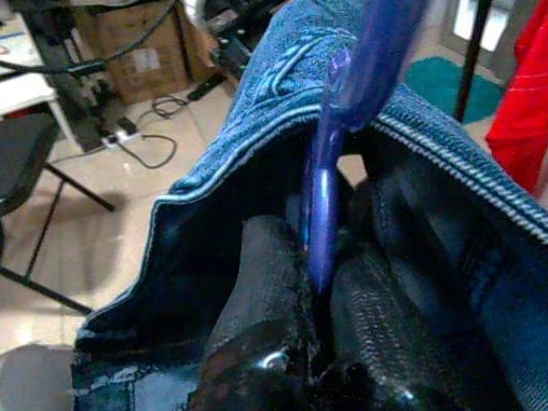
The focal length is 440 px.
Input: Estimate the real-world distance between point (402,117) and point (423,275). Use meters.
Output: roughly 0.059 meters
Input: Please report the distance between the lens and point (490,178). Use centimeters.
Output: About 7.3 centimeters.
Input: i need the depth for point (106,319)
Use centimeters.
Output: The depth is 15.5 centimeters.
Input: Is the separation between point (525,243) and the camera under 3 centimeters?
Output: No.
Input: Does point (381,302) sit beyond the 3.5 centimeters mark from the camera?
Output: Yes.
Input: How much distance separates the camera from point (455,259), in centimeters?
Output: Approximately 11.1 centimeters.
